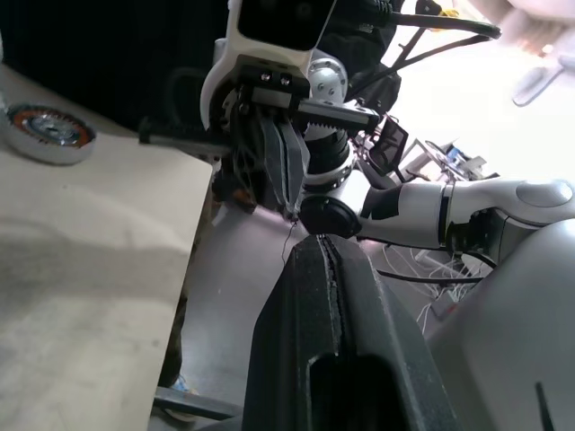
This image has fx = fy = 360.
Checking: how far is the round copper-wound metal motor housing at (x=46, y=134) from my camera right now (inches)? 15.0 in
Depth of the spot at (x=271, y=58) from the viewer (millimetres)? 174 mm
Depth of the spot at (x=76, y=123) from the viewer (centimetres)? 42.9 cm
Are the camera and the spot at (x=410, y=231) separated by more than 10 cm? yep
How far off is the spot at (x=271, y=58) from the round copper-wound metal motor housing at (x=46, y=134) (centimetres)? 33.0 cm
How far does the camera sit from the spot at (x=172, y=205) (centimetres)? 44.4 cm
